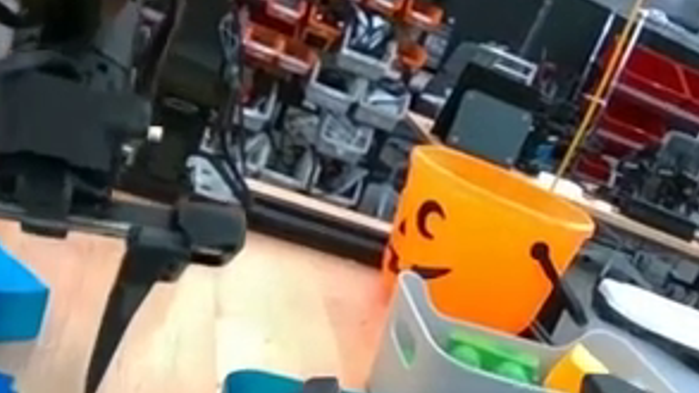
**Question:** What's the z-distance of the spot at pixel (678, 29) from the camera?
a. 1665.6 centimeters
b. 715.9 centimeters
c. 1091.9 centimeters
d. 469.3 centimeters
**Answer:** d

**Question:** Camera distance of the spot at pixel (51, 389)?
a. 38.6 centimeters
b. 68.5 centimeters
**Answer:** a

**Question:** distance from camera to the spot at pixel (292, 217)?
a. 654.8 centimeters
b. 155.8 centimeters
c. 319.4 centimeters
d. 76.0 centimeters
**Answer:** d

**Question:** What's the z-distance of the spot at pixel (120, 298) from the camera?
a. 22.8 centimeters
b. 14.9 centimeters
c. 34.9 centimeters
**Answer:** c

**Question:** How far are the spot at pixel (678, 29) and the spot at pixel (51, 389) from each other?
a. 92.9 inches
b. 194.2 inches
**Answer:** b

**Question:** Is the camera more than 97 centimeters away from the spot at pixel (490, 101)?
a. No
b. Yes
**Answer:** b

